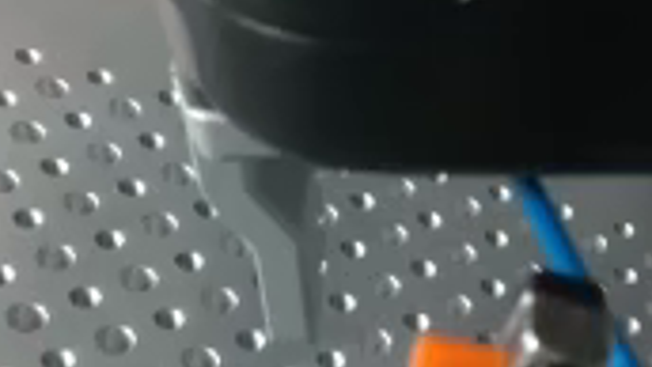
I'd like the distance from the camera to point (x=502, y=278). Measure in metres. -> 0.313
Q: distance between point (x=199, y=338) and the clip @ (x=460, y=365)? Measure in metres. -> 0.204
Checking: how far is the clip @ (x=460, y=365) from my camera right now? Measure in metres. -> 0.076
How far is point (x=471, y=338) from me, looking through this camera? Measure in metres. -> 0.294
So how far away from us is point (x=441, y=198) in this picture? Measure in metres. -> 0.330
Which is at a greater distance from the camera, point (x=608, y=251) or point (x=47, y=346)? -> point (x=608, y=251)
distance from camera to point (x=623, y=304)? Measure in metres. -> 0.316
